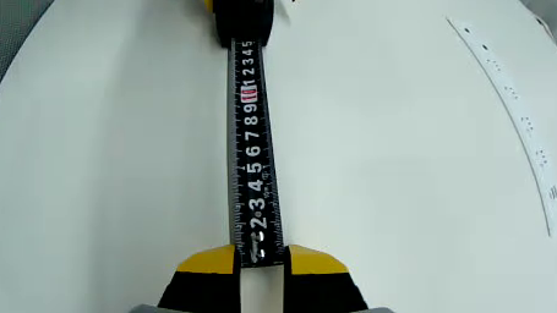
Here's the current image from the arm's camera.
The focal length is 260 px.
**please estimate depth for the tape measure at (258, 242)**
The camera is 11.3 cm from the tape measure at (258, 242).

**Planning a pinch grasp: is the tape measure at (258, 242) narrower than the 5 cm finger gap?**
Yes.

